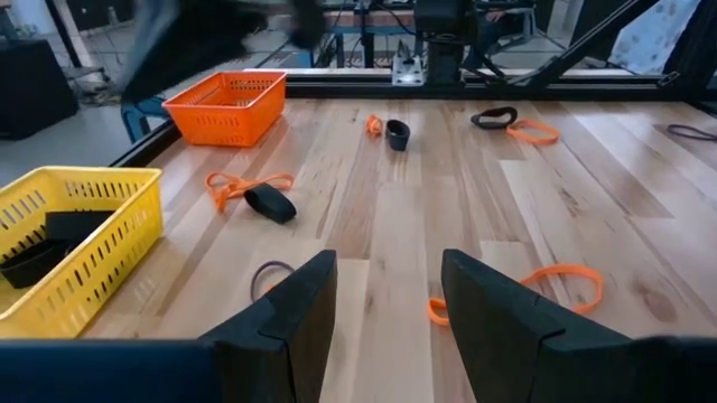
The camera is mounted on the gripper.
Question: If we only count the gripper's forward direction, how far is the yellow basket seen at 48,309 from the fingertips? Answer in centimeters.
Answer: Looks like 7.4 centimeters.

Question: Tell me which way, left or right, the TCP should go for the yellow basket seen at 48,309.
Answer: left

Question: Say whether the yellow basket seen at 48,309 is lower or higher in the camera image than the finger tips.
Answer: In the camera image, the yellow basket seen at 48,309 appears lower than the finger tips.

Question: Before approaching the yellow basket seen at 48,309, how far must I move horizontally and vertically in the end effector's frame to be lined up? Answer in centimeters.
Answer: Go 18.8 centimeters to the left and 7.0 centimeters down.

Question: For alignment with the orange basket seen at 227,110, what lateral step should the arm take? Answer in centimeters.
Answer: Something like 16.8 centimeters to the left.

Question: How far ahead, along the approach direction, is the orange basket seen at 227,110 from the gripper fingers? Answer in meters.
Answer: Roughly 0.341 meters ahead of the tips.

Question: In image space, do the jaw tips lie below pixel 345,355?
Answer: No.

